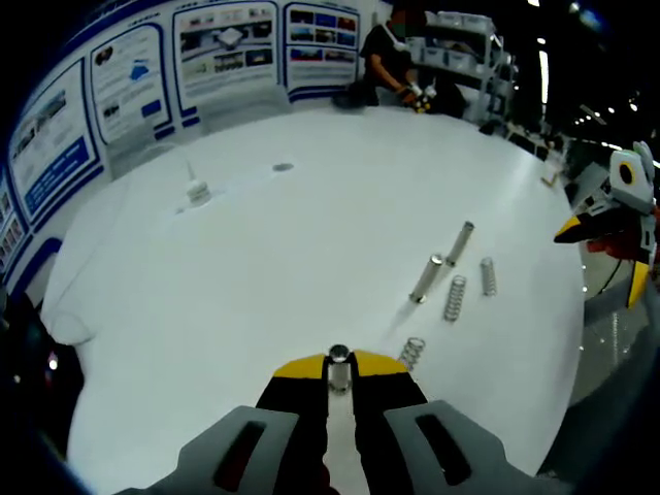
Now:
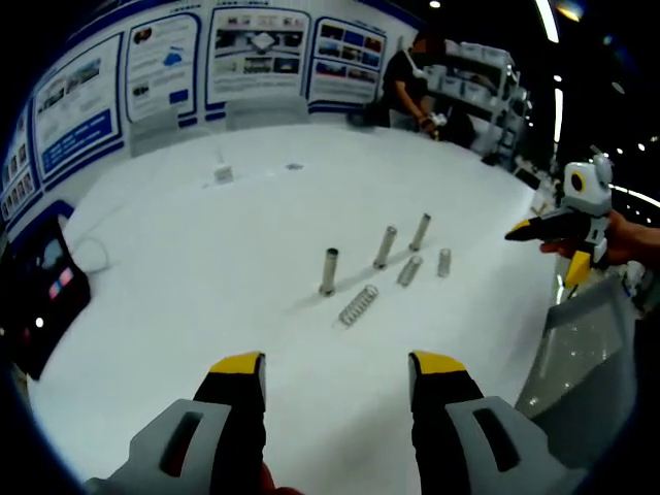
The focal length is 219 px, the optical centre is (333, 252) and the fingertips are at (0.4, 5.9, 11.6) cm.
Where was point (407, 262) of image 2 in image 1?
[450, 285]
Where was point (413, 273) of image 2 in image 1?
[459, 300]
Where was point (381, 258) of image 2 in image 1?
[420, 290]
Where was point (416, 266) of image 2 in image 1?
[460, 289]
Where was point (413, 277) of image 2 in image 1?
[460, 306]
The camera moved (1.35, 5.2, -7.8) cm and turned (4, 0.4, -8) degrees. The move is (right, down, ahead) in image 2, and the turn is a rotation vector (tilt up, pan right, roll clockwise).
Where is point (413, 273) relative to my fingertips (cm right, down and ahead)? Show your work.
Match in image 1: (459, 300)
Lens distortion: too large to triangulate
Estimated depth ≈ 26.3 cm
Right of the camera ≈ 10.0 cm
Down from the camera ≈ 2.7 cm
From the fingertips = (right, down, depth) - fingertips = (10.0, 2.7, 26.3) - (0.4, 5.9, 11.6) = (9.6, -3.2, 14.7) cm
Between the fingers? no
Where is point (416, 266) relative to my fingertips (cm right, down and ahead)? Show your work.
Match in image 1: (460, 289)
Lens distortion: too large to triangulate
Estimated depth ≈ 27.2 cm
Right of the camera ≈ 10.8 cm
Down from the camera ≈ 1.8 cm
From the fingertips = (right, down, depth) - fingertips = (10.8, 1.8, 27.2) - (0.4, 5.9, 11.6) = (10.4, -4.1, 15.6) cm
Between the fingers? no
